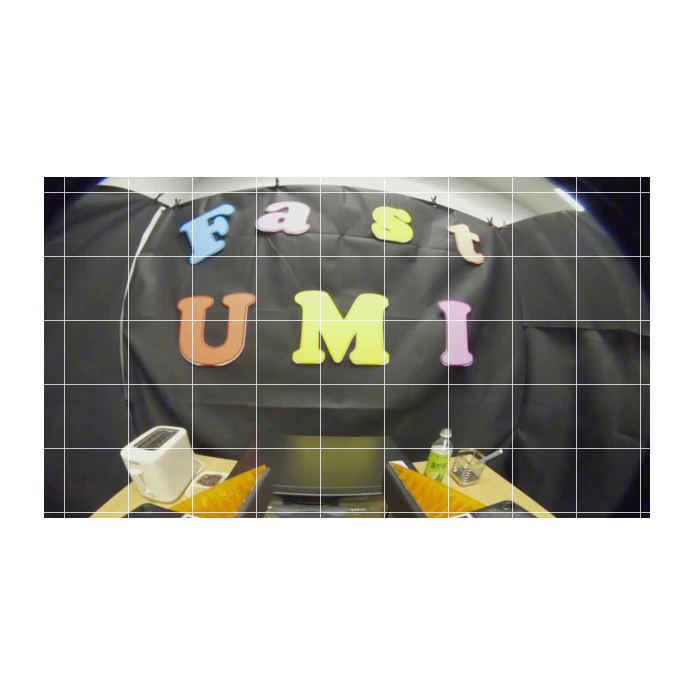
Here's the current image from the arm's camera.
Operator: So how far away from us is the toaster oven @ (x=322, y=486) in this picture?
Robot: 275 millimeters.
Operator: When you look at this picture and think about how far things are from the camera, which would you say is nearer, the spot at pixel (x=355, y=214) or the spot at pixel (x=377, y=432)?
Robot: The spot at pixel (x=377, y=432).
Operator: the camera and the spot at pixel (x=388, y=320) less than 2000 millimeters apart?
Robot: Yep.
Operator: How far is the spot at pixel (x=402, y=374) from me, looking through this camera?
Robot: 795 millimeters.
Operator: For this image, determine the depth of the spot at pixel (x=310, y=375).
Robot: 758 millimeters.
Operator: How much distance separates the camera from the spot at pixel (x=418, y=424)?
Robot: 779 millimeters.
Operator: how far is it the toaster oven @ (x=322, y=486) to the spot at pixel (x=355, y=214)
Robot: 1137 millimeters.
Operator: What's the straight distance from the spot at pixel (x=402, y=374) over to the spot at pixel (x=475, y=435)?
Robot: 484 millimeters.
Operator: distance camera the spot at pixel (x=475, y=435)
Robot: 802 millimeters.
